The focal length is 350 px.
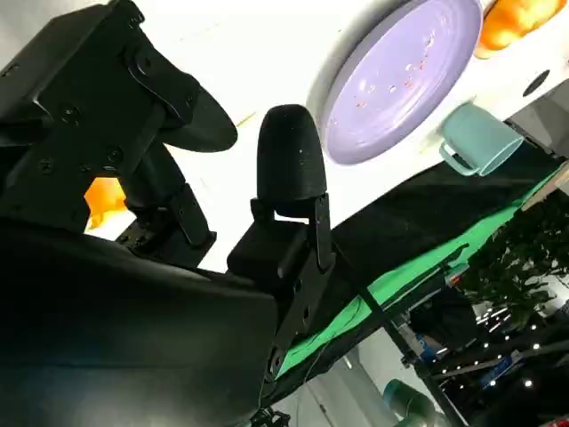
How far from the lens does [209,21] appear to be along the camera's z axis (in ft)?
0.698

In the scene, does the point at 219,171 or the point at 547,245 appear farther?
the point at 547,245

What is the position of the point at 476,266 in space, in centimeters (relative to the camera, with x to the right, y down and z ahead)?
(185.3, 47.9, 335.5)

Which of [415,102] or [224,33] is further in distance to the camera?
[415,102]

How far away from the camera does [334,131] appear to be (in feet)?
1.179

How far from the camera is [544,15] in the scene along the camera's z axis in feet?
1.166

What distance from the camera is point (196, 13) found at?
0.673ft

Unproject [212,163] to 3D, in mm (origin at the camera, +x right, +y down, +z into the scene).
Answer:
(-65, -48, 310)

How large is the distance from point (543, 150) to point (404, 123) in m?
0.787

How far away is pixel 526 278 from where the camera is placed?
3.183 meters

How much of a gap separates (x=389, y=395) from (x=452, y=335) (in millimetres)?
1853

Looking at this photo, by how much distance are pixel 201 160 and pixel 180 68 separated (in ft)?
0.293

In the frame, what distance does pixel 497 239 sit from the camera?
3311 mm

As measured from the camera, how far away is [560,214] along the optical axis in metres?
3.067

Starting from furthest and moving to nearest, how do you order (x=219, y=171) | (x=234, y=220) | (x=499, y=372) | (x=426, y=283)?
(x=499, y=372)
(x=426, y=283)
(x=234, y=220)
(x=219, y=171)

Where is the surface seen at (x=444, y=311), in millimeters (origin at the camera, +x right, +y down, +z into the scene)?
(1332, 790, 2884)

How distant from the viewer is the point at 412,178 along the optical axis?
99.5 centimetres

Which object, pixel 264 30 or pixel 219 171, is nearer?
pixel 264 30

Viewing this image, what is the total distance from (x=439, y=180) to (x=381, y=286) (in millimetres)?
349

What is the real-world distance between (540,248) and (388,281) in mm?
3037

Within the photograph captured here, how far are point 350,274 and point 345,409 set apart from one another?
1020mm

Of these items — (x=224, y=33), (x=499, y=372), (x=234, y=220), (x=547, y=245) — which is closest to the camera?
(x=224, y=33)

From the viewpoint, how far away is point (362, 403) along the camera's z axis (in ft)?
4.974
